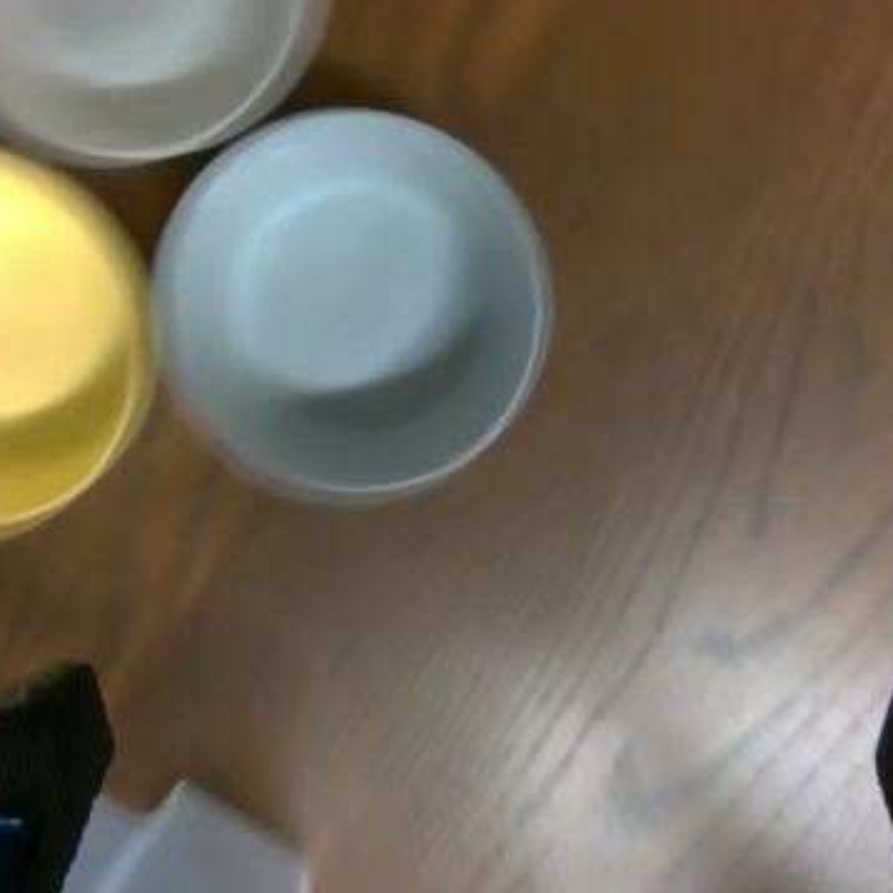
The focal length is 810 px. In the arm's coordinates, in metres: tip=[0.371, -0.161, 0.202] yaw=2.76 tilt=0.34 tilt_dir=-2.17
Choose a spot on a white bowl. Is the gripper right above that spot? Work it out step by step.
White bowl: pixel (352, 278)
Where the gripper would land: (442, 484)
Error right in the image: about -0.033 m
Error up in the image: about 0.074 m
Image right, in the arm's axes = (cos(yaw), sin(yaw)) = (cos(2.76), sin(2.76)) = (-0.928, 0.372)
Image up, in the arm's axes = (-sin(yaw), cos(yaw)) = (-0.372, -0.928)
Move = error right * image right + error up * image up = -0.033 * (-0.928, 0.372) + 0.074 * (-0.372, -0.928) = (0.003, -0.081) m
Goal = tip + move = (0.371, -0.161) + (0.003, -0.081) = (0.374, -0.242) m
Length of the move = sqrt(0.003^2 + (-0.081)^2) = 0.081 m
Lined up (within 0.02 m)? 0.081 >= 0.02, so no
